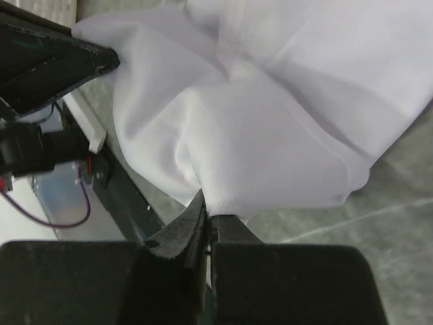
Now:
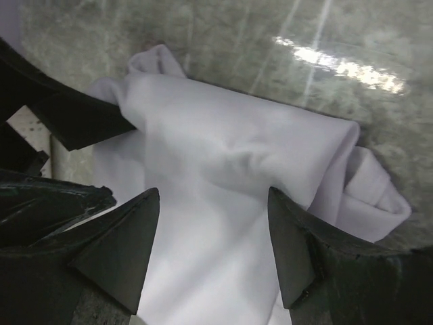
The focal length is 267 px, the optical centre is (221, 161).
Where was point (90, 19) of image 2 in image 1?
out of view
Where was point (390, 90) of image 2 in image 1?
out of view
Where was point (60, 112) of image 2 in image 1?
out of view
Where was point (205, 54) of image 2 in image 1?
out of view
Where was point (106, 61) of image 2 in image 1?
out of view
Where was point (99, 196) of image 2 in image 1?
moved
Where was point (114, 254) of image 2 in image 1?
on the gripper
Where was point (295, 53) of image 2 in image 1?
out of view
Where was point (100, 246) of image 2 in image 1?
on the gripper
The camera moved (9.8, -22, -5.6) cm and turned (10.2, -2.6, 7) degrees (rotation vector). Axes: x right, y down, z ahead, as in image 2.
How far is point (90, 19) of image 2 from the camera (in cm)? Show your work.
Same point in image 1: out of view, so can't triangulate
Estimated depth ≈ 28.9 cm
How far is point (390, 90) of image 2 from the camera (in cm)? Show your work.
Same point in image 1: out of view, so can't triangulate
Estimated depth ≈ 11.4 cm
